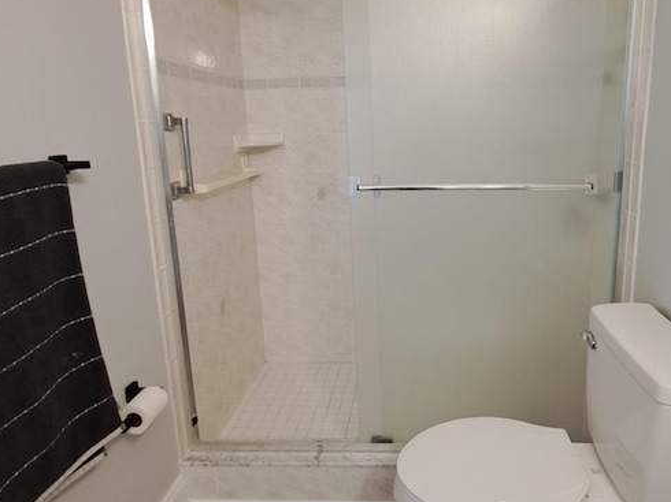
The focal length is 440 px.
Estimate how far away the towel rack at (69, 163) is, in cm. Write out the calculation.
Edges: (47, 159), (90, 168)
True size ≈ 9.8 cm
Size in the image = √((90 − 47)² + (168 − 159)²) = 44 px
Distance from the camera = focal length × true size / size in the image = 440 × 9.8 / 44 = 98.0 cm
